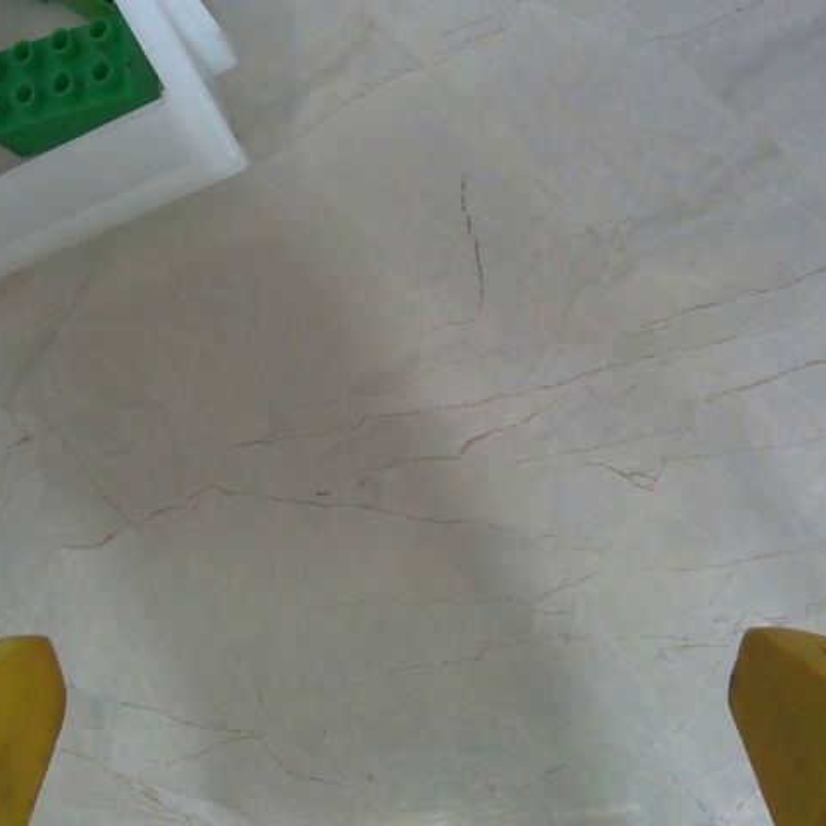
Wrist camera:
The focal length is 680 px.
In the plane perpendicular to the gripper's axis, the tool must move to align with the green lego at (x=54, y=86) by 0.119m to the left and 0.072m up.
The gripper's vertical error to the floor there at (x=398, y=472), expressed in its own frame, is 0.042m down.
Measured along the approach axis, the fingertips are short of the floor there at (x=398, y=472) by 0.123m.
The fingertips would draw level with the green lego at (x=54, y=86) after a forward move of 0.196m.
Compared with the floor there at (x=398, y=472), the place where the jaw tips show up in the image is lower.
